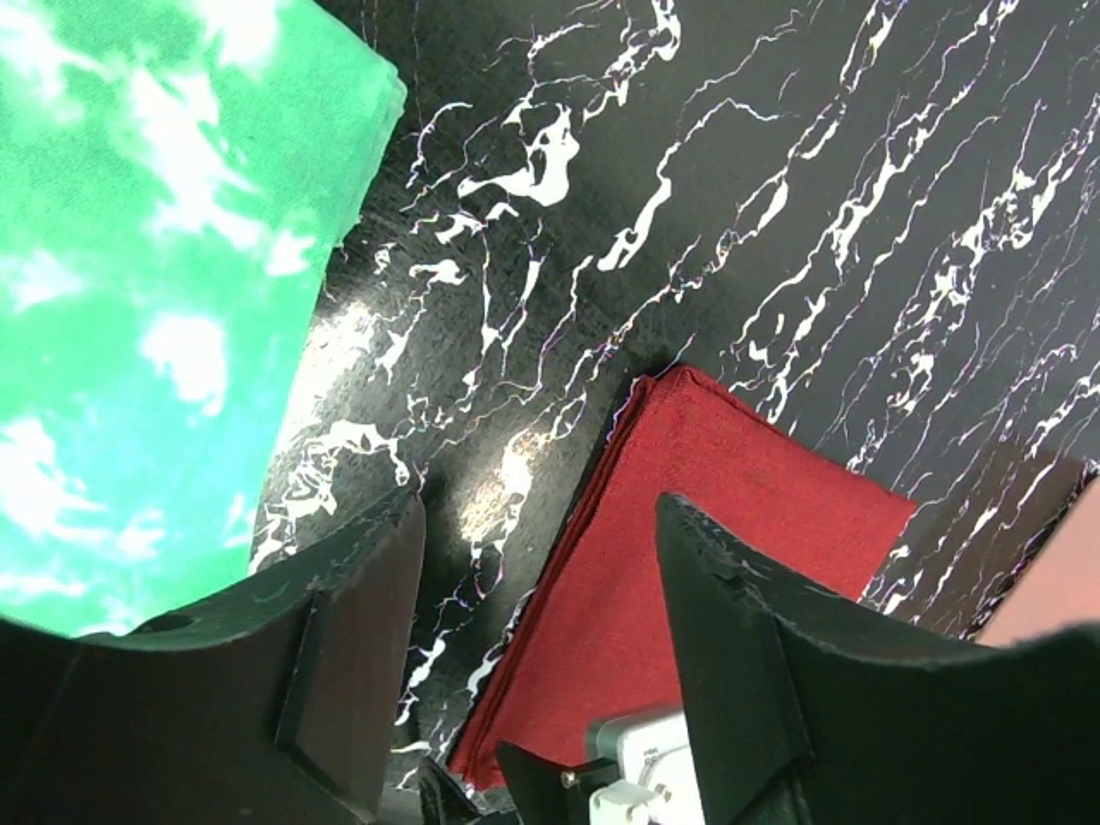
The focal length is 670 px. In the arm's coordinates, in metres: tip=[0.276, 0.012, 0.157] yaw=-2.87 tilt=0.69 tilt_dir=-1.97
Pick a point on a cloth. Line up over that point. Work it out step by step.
Cloth: pixel (586, 660)
Spot straight below the gripper: (380, 354)
Gap right in the image ≈ 0.105 m
Gap up in the image ≈ -0.192 m
Image right, in the arm's axes = (cos(yaw), sin(yaw)) = (cos(-2.87), sin(-2.87)) = (-0.963, -0.268)
Image up, in the arm's axes = (-sin(yaw), cos(yaw)) = (0.268, -0.963)
Move = gap right · image right + gap up · image up = 0.105 · (-0.963, -0.268) + (-0.192) · (0.268, -0.963) = (-0.153, 0.157) m
Goal = tip + move = (0.276, 0.012) + (-0.153, 0.157) = (0.123, 0.169) m
Distance to move = √((-0.153)² + 0.157²) = 0.219 m
Lined up to begin with (within 0.02 m)? 0.219 ≥ 0.02, so no
